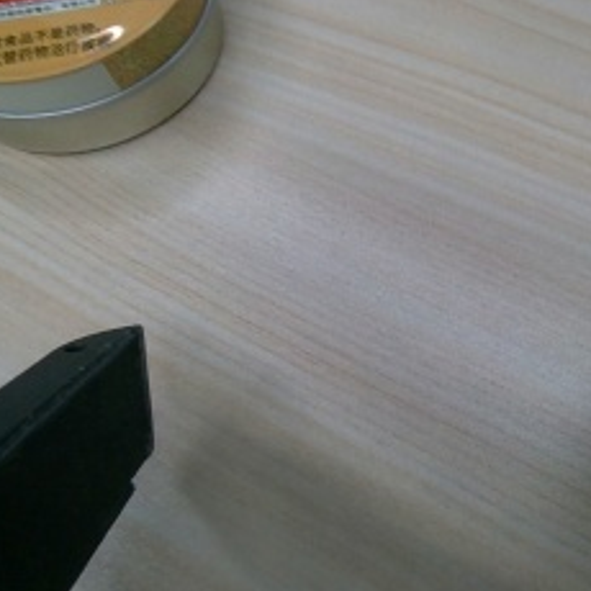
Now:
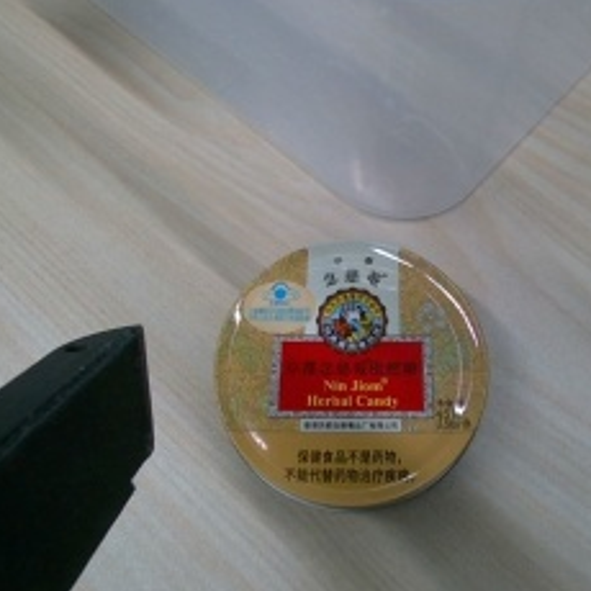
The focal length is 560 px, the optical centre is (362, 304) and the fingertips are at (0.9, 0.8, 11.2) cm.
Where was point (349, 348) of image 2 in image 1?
out of view
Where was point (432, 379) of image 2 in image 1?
out of view
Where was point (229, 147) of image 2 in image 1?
out of view
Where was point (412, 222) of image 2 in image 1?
out of view
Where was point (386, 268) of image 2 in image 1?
out of view
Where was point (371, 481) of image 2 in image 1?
[64, 53]
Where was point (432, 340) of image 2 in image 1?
out of view
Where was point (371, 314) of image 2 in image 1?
out of view
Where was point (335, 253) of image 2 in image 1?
out of view
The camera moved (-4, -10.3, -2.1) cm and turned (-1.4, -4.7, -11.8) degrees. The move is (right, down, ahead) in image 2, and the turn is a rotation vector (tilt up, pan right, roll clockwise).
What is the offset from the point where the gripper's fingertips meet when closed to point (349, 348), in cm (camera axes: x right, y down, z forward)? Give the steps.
In image 1: out of view, so can't triangulate
Depth ≈ 14.3 cm
Right of the camera = (x − centre x) × depth ÷ focal length = (349 − 362) × 14.3 ÷ 560 = -0.3 cm
Down from the camera = (y − centre y) × depth ÷ focal length = (348 − 304) × 14.3 ÷ 560 = 1.1 cm
From the fingertips = (right, down, depth) − fingertips = (-0.3, 1.1, 14.3) − (0.9, 0.8, 11.2) = (-1.2, 0.3, 3.1) cm
Would closing now pinch that exact spot? no
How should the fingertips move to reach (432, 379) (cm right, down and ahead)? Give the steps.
In image 1: out of view, so can't triangulate
Depth ≈ 14.0 cm
Right of the camera = (x − centre x) × depth ÷ focal length = (432 − 362) × 14.0 ÷ 560 = 1.8 cm
Down from the camera = (y − centre y) × depth ÷ focal length = (379 − 304) × 14.0 ÷ 560 = 1.9 cm
From the fingertips = (right, down, depth) − fingertips = (1.8, 1.9, 14.0) − (0.9, 0.8, 11.2) = (0.9, 1.1, 2.8) cm
Would closing now pinch that exact spot? no
